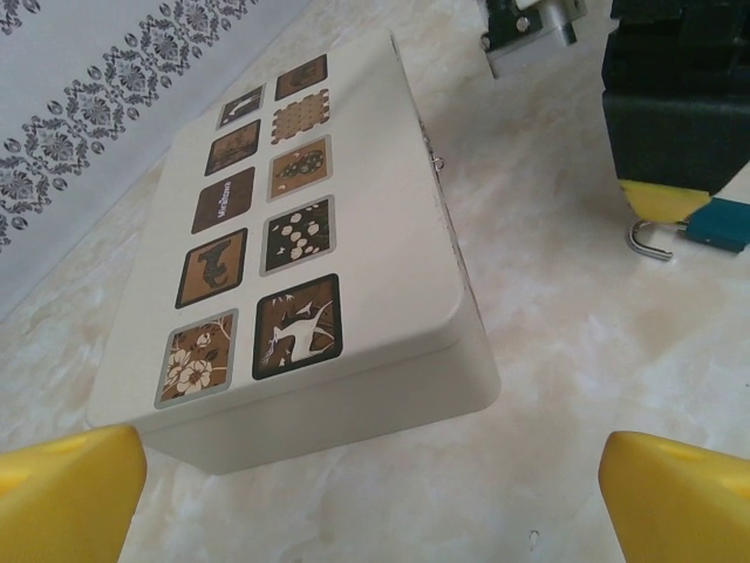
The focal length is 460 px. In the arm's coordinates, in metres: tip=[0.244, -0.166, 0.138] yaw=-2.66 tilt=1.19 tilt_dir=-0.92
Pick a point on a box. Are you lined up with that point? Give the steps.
Box: pixel (387, 211)
Spot straight below the gripper: (495, 558)
Error right in the picture ≈ -0.009 m
Error up in the picture ≈ 0.120 m
Picture right, in the arm's axes = (cos(yaw), sin(yaw)) = (cos(-2.66), sin(-2.66)) = (-0.886, -0.463)
Picture up, in the arm's axes = (-sin(yaw), cos(yaw)) = (0.463, -0.886)
Move = error right × picture right + error up × picture up = -0.009 × (-0.886, -0.463) + 0.120 × (0.463, -0.886) = (0.064, -0.102) m
Target = tip + move = (0.244, -0.166) + (0.064, -0.102) = (0.308, -0.268) m
Length of the move = √(0.064² + (-0.102)²) = 0.120 m
Lined up (within 0.02 m)? 0.120 ≥ 0.02, so no
